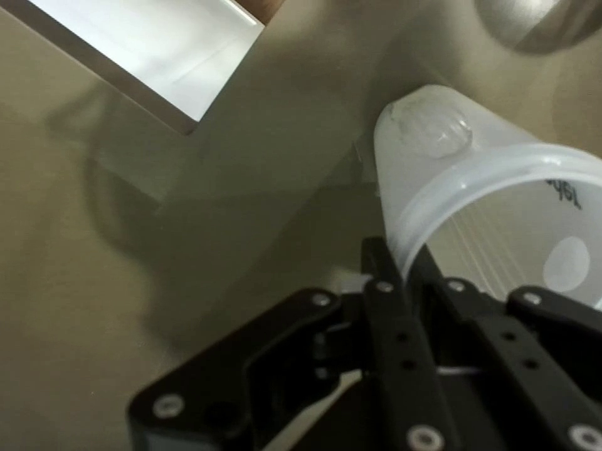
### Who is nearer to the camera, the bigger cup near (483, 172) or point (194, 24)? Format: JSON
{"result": "bigger cup near (483, 172)"}

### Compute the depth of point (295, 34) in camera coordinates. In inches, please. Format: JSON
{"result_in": 11.3}

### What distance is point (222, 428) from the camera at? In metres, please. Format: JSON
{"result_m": 0.088}

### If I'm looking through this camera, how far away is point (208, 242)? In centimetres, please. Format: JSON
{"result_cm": 35.7}

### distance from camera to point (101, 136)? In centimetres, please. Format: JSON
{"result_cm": 32.0}

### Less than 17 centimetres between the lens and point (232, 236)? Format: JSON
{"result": false}

